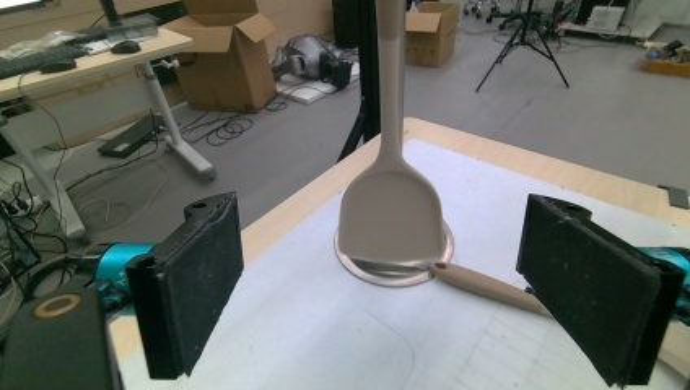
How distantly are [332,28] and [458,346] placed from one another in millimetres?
3237

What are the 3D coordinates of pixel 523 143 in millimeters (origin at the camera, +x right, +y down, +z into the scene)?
(889, -254, 1759)

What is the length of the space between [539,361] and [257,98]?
2158mm

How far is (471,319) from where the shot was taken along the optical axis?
1.171 feet

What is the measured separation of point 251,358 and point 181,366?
31.0cm

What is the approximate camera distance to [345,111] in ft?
7.05

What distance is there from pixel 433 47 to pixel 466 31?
3.201 feet

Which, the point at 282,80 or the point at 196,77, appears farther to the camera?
the point at 282,80

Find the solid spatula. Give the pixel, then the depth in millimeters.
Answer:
(391, 208), 314 millimeters

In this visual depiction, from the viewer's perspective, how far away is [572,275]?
7.7 centimetres

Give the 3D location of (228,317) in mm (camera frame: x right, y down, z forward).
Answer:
(-126, 133, 381)

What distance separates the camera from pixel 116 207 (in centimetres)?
158.1

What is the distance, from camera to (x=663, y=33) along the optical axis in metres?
2.81

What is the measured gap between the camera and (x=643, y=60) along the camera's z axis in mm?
2321

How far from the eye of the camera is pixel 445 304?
14.66 inches

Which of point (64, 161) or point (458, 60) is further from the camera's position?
point (458, 60)

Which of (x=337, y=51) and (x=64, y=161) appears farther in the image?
(x=337, y=51)

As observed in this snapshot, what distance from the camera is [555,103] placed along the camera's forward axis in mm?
2061
